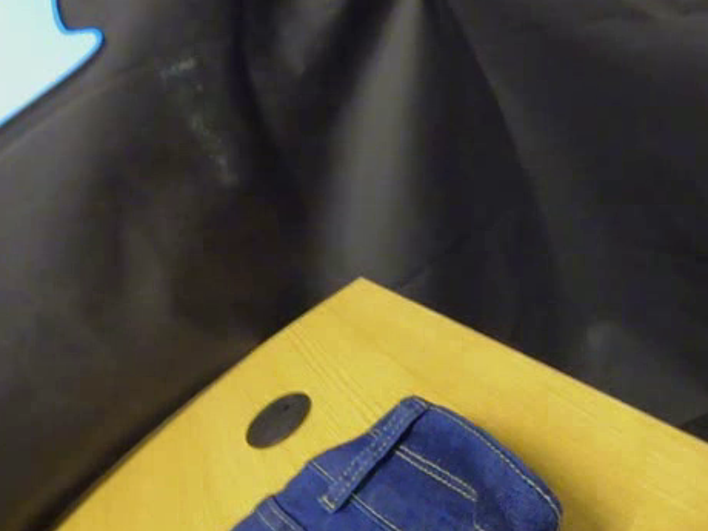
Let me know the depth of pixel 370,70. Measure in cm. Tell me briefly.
Relative to the camera, pixel 370,70 sits at a depth of 49.5 centimetres.

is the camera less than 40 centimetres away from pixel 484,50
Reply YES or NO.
NO

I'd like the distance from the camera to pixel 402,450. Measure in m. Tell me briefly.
Pixel 402,450 has a depth from the camera of 0.209 metres.

